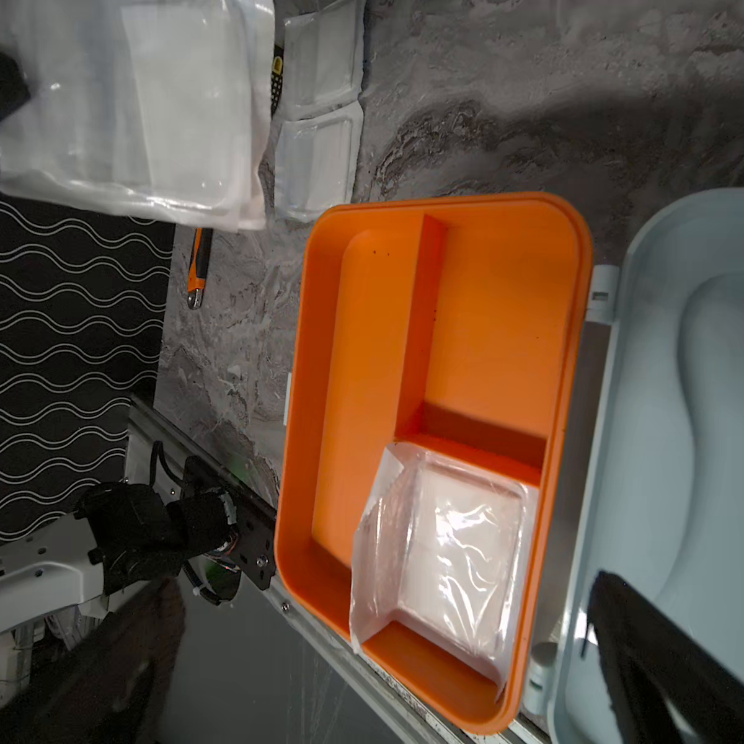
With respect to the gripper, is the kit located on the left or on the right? Right, as far as I can tell.
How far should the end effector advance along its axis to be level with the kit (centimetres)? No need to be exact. Roughly 9 cm ahead of the tips.
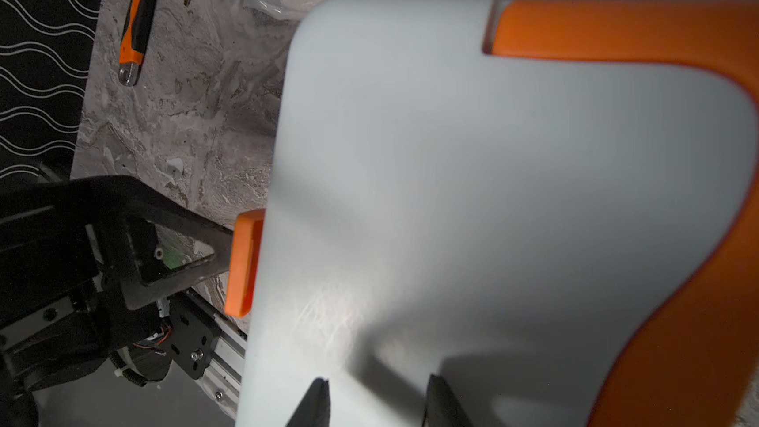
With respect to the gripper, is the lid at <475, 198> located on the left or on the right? Right, as far as I can tell.
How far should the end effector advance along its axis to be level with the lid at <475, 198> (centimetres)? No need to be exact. Roughly 2 cm ahead of the tips.
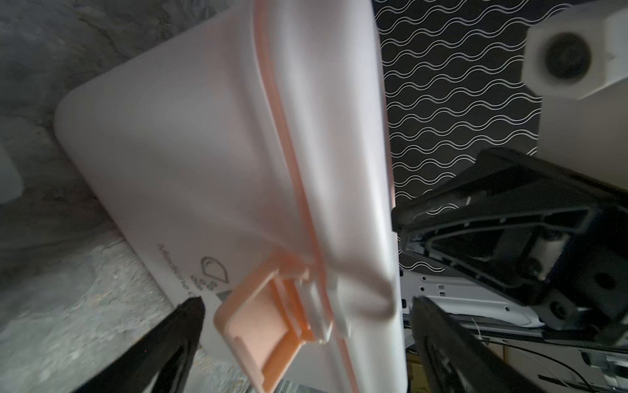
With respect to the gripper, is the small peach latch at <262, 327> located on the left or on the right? Left, as far as I can tell.
